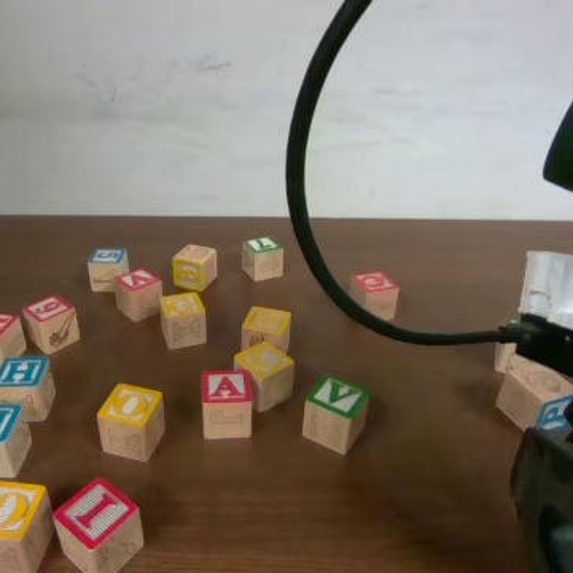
Q1. If a wiper moved rightward across the whole photo, which would it pass later, the cube at (338, 400) or the yellow corner block at (132, 403)?
A1. the cube

Q2. Sliding the yellow corner block at (132, 403) straight sideways out of the frame, which way is the longer trip, right or left?
A2. right

Q3. In the camera image, which side of the cube at (338, 400), right or left, is the one farther from the gripper?
A3. right

